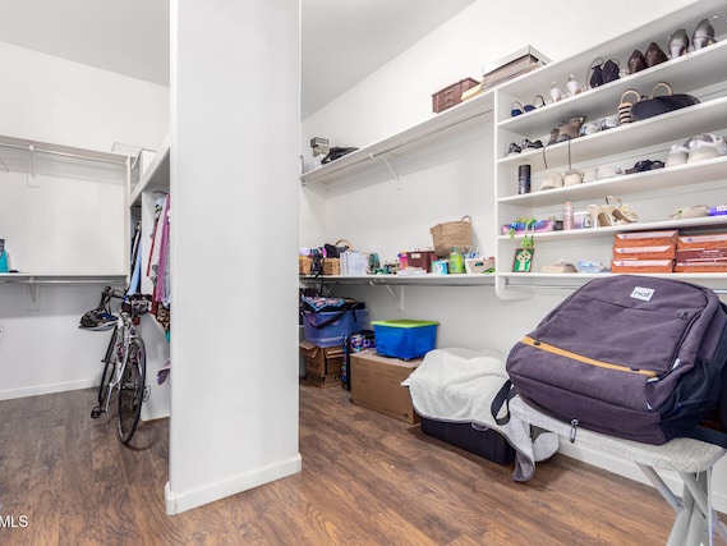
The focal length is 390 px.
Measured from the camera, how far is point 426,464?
2.09 metres

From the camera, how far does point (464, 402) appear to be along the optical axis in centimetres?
221

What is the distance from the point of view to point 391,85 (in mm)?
3523

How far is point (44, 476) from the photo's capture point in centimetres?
187

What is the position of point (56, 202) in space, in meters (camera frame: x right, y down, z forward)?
(-2.72, -0.62, 3.29)

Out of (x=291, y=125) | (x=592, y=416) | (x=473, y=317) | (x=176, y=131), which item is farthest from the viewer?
(x=473, y=317)

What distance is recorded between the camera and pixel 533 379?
40.9 inches

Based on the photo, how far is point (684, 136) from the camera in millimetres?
1882

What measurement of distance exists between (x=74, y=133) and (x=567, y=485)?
452 cm

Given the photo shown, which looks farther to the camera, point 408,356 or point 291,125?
point 408,356

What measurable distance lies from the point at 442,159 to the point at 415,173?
299mm

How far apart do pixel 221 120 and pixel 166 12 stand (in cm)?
177

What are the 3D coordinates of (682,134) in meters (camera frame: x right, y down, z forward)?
(1.48, -0.64, 1.87)

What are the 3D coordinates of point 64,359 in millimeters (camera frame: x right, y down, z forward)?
(-2649, 769, 3292)

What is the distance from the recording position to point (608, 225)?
193 cm

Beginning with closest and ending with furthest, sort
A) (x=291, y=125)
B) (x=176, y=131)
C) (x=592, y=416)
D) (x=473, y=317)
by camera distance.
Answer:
1. (x=592, y=416)
2. (x=176, y=131)
3. (x=291, y=125)
4. (x=473, y=317)

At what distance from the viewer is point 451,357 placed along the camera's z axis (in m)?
2.51

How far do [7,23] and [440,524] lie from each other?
4.41m

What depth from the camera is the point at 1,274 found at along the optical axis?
2750 millimetres

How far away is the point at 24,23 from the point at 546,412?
4243mm

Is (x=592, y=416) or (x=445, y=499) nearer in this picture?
(x=592, y=416)

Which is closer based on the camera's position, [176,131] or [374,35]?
[176,131]

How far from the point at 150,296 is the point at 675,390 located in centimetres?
270
